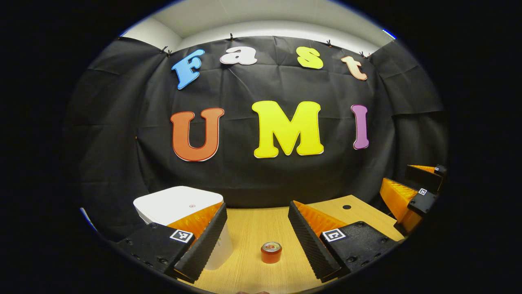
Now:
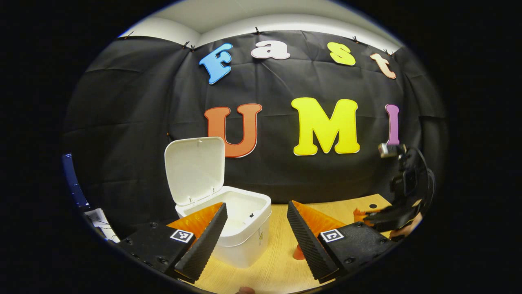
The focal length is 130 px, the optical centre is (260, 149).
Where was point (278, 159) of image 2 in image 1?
[239, 162]
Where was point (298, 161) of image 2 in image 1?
[259, 164]
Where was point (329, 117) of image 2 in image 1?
[290, 120]
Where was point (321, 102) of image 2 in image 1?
[282, 105]
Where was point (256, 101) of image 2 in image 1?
[219, 106]
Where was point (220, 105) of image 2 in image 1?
[185, 110]
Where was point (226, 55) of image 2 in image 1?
[197, 61]
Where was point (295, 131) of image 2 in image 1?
[256, 134]
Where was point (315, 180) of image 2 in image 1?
[278, 183]
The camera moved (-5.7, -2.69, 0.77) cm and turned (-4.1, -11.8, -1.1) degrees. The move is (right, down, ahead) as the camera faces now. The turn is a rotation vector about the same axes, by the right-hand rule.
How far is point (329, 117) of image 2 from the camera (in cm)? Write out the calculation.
Same point in image 1: (290, 120)
Lens distortion: too large to triangulate
Depth by eye ≈ 51.8 cm
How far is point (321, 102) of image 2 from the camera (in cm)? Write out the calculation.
Same point in image 1: (282, 105)
Lens distortion: too large to triangulate
Depth by eye ≈ 52.2 cm
